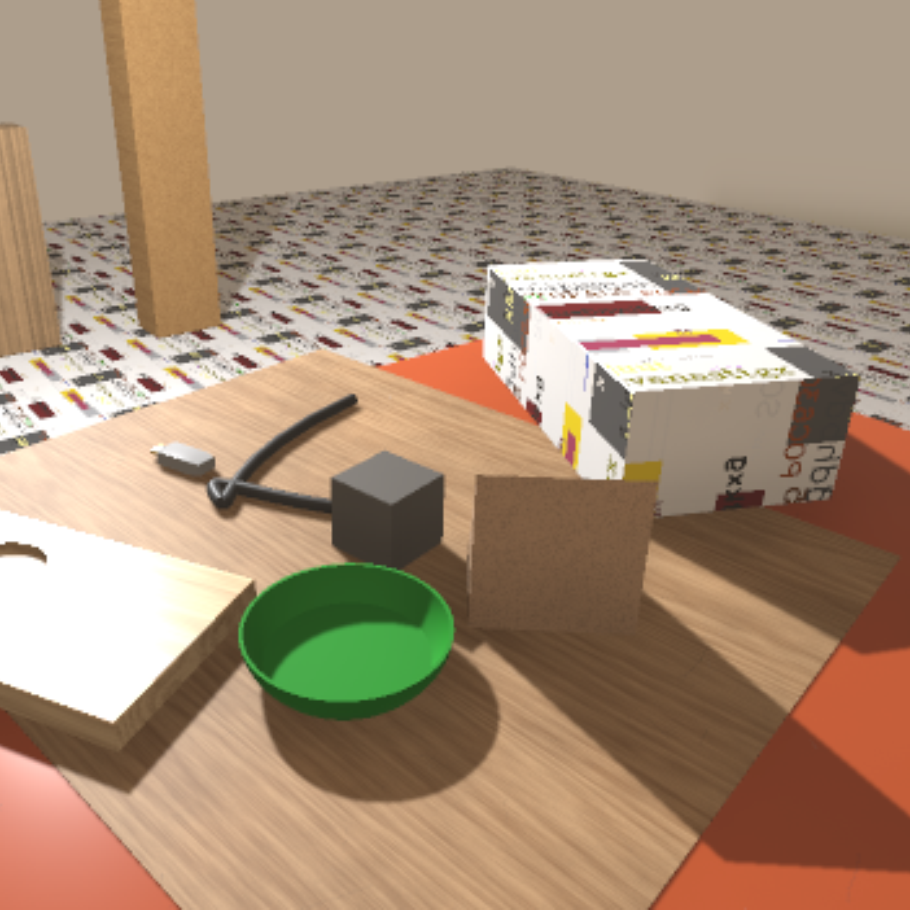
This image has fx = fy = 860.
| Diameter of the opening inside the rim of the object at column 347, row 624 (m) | 0.068 meters |
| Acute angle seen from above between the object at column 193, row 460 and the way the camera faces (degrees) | 63° |
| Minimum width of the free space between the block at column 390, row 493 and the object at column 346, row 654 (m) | 0.015 meters |
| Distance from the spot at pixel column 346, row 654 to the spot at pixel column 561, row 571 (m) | 0.078 meters |
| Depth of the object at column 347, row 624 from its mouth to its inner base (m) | 0.013 meters |
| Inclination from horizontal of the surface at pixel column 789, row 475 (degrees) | 90° |
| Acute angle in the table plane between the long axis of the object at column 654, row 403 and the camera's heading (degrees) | 16° |
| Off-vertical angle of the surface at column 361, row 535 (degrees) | 0° |
